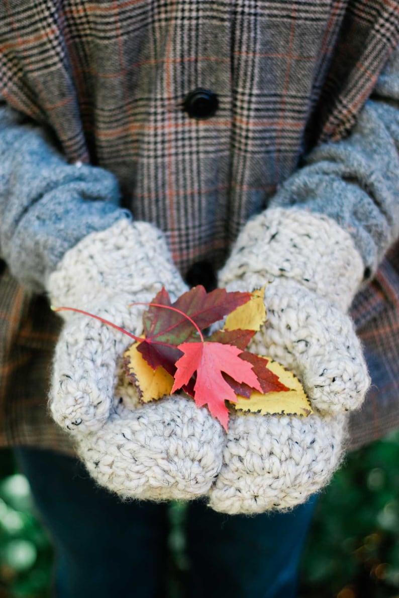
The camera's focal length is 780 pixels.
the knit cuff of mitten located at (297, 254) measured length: 98 millimeters
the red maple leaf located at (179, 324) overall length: 88 millimeters
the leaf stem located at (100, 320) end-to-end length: 66 millimeters
